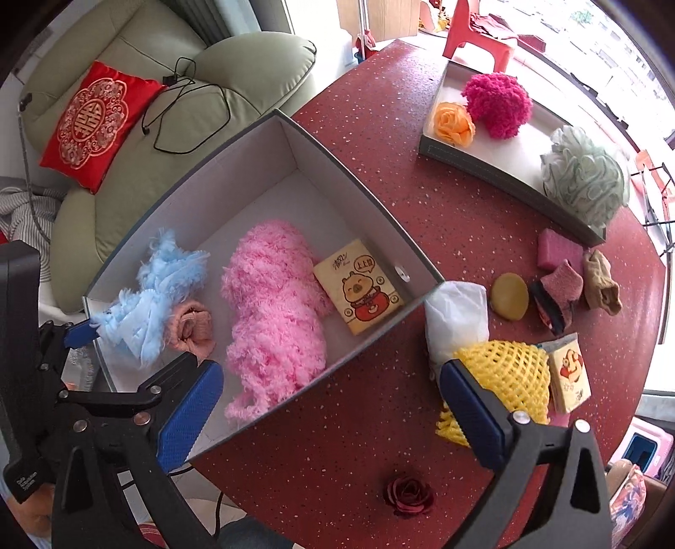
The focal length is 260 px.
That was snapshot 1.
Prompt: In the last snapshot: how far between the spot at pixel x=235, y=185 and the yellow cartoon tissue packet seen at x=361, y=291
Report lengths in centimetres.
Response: 16.6 cm

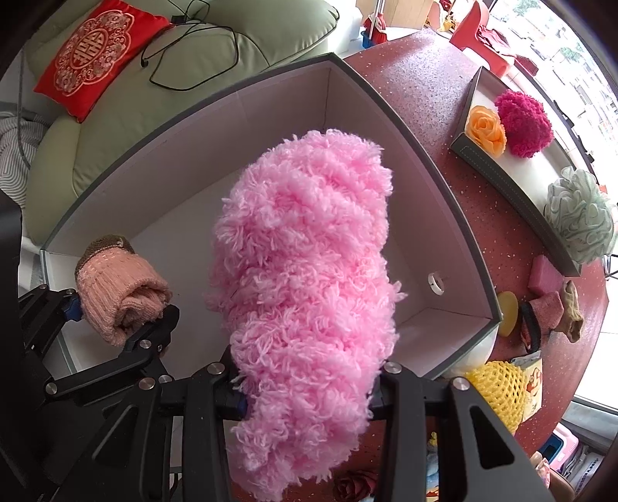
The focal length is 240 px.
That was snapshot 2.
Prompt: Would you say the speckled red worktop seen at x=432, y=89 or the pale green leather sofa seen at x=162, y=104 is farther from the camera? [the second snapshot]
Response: the pale green leather sofa

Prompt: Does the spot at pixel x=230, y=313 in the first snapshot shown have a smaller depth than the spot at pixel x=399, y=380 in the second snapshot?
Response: no

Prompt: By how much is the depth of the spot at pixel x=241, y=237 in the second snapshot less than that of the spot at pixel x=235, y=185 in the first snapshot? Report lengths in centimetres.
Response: 15.9 cm

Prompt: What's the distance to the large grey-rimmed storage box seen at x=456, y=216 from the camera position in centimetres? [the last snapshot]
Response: 10.6 cm

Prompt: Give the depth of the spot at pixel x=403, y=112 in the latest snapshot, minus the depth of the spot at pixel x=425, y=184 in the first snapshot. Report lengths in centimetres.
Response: -4.9 cm

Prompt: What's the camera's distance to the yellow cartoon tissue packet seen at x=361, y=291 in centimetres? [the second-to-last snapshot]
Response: 22.6 cm

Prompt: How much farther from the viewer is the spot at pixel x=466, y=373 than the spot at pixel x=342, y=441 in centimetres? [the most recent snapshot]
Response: 7.9 cm

